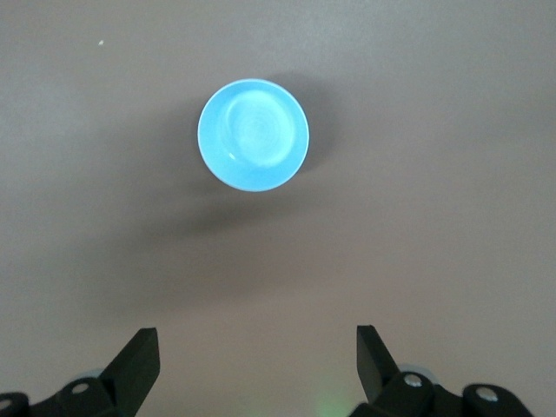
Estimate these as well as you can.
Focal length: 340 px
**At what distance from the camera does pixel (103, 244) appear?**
Looks like 46.1 centimeters.

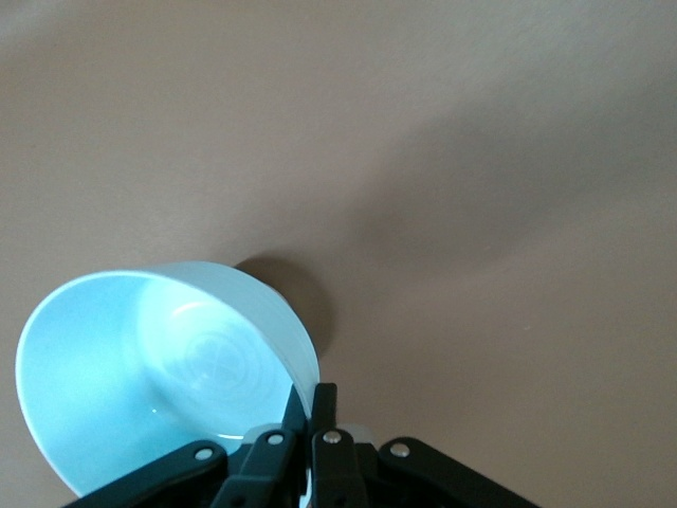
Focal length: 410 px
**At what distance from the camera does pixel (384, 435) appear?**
Looks like 39.8 centimeters.

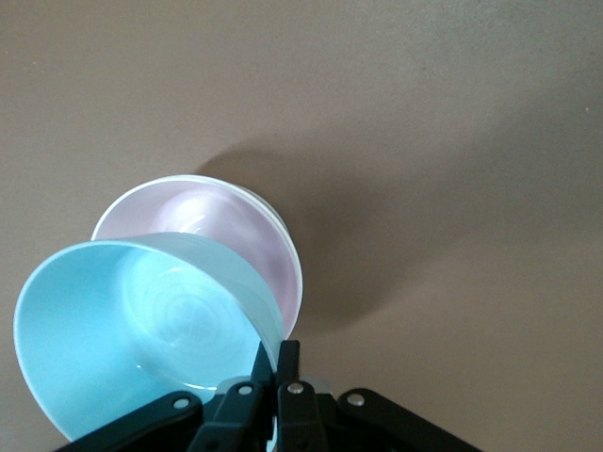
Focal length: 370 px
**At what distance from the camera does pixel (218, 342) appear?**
Looks like 19.0 centimeters.

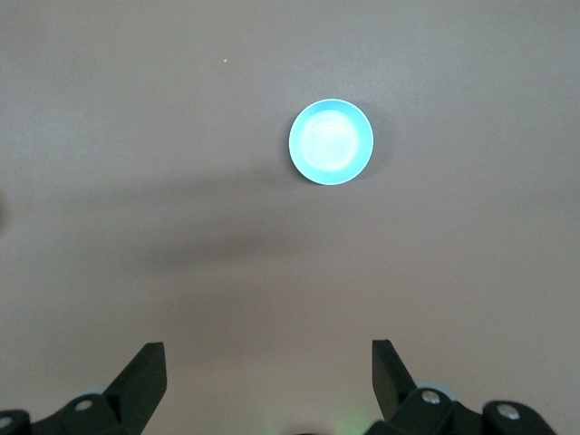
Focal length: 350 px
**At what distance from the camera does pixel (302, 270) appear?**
Looks like 58.9 centimeters.

